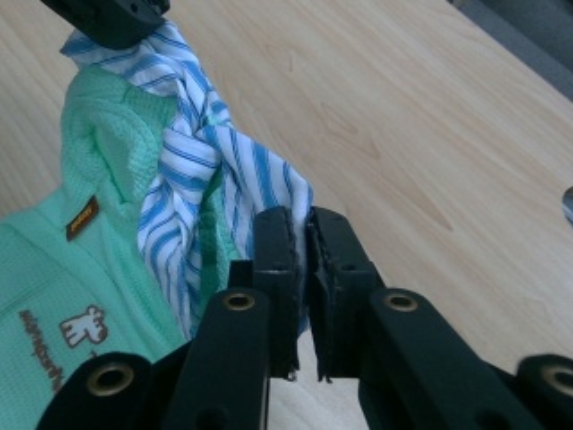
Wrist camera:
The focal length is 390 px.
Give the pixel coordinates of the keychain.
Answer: Keychain not found.
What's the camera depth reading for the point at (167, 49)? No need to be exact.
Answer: Approx. 11cm.
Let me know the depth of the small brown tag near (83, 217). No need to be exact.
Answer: Approx. 23cm.
